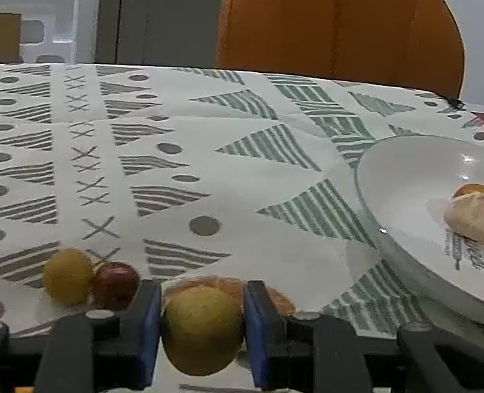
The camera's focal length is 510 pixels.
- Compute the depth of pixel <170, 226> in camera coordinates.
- 29.8 cm
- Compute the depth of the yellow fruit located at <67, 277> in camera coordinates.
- 23.4 cm
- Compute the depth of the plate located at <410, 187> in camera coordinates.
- 36.9 cm
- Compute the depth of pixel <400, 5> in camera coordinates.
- 83.5 cm
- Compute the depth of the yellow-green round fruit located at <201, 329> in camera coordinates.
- 12.7 cm
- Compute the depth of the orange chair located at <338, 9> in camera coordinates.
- 82.3 cm
